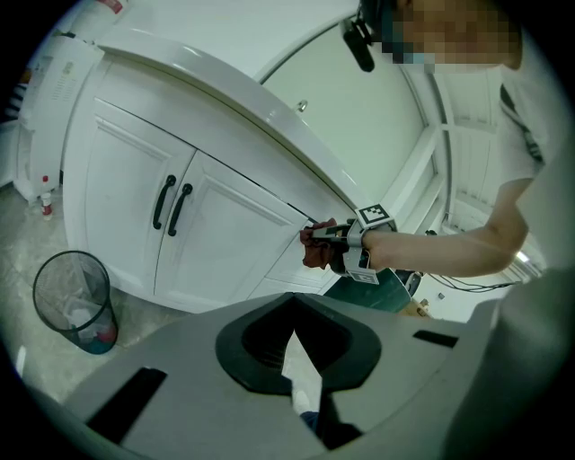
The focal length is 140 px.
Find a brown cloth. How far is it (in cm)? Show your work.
Location: (320, 252)
Opposite edges: (301, 242), (329, 243)
Size in the image = sqrt((329 - 301)^2 + (243 - 242)^2) = 28 px
Real size ≈ 6.8 cm
Distance from the camera = focal length * real size / size in the image = 140 * 6.8 / 28 = 34.0 cm
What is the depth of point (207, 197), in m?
0.238
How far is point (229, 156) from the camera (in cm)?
21.8
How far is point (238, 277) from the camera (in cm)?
36.3
